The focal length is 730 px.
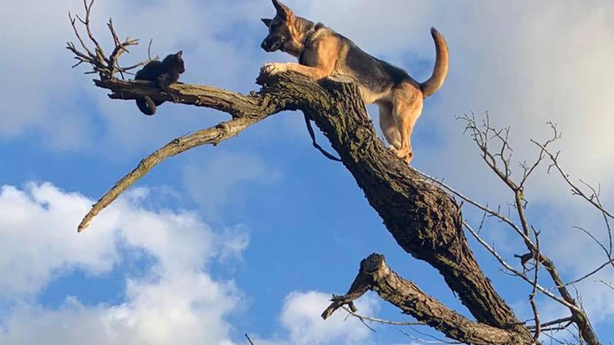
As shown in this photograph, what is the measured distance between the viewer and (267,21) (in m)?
7.93

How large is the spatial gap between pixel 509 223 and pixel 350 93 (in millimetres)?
1456

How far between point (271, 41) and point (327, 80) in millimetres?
2464

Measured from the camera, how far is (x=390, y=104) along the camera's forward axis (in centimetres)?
706

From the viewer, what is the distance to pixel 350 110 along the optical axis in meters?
5.28

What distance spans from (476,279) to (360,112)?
1463mm

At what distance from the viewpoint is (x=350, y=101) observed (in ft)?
17.4

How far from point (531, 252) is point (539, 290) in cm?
36

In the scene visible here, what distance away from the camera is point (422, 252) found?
17.1 ft

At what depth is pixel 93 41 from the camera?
15.8 ft

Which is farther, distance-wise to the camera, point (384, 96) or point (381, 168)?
point (384, 96)

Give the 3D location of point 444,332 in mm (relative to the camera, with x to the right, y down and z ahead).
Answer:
(928, 1088, 4937)

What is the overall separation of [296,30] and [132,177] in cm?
362

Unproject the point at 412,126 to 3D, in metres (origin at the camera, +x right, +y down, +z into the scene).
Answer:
(1.00, -0.44, 6.91)

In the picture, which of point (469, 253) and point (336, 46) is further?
point (336, 46)

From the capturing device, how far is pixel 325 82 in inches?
212

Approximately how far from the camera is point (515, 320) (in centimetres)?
523

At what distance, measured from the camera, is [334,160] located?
5.35 m

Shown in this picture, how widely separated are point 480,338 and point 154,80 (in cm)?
293

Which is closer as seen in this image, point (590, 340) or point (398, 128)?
point (590, 340)

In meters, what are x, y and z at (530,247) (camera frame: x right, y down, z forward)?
(1.51, 0.51, 4.88)
